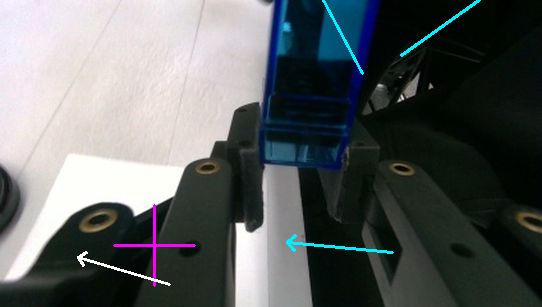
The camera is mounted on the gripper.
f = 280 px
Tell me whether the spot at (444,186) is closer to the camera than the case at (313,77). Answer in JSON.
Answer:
{"estimate": false}
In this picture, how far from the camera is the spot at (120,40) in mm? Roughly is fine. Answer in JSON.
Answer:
{"estimate_mm": 285}
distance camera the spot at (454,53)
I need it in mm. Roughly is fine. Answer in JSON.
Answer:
{"estimate_mm": 329}
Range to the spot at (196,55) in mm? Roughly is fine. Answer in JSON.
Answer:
{"estimate_mm": 300}
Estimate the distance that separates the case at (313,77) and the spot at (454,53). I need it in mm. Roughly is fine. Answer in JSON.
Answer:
{"estimate_mm": 337}
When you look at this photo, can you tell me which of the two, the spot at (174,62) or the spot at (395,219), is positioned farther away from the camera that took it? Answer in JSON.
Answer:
{"estimate": "spot at (174,62)"}
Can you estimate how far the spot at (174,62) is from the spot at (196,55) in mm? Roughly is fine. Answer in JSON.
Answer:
{"estimate_mm": 26}
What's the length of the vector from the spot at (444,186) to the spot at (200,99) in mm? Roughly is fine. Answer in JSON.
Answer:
{"estimate_mm": 241}
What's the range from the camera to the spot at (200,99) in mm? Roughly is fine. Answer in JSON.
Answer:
{"estimate_mm": 265}
